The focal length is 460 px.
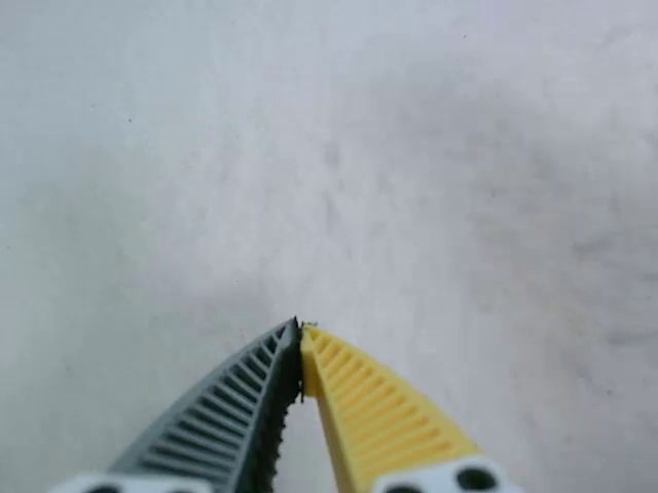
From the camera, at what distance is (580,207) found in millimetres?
171

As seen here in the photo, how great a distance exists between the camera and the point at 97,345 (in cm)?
16.7

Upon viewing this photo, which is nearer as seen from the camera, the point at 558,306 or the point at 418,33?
the point at 558,306

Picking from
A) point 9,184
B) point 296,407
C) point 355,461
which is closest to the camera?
point 355,461

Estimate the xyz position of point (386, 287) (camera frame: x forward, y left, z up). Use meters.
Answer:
(0.167, -0.020, -0.014)

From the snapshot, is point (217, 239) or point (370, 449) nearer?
point (370, 449)

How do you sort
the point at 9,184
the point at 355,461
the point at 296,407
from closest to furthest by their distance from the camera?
the point at 355,461
the point at 296,407
the point at 9,184

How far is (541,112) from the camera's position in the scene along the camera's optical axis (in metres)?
0.187

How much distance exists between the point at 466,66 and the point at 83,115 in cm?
16.6

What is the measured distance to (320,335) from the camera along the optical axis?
12.0 cm

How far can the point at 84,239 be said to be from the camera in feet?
0.597

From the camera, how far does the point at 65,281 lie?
17.6 centimetres

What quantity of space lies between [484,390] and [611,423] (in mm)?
39

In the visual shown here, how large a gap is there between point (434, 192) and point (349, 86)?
0.200 ft

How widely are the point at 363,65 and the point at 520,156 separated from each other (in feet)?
0.253

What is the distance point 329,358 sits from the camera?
4.46 inches

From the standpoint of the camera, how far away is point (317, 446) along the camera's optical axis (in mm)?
151

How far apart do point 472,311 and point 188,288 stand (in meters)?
0.103

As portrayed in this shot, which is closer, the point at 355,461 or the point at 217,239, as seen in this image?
the point at 355,461

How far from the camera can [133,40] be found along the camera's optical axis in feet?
0.710

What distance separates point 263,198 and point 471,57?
108 mm

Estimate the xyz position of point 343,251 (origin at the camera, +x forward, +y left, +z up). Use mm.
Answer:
(173, -5, -1)

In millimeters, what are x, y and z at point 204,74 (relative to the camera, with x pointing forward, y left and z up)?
(206, 56, 78)
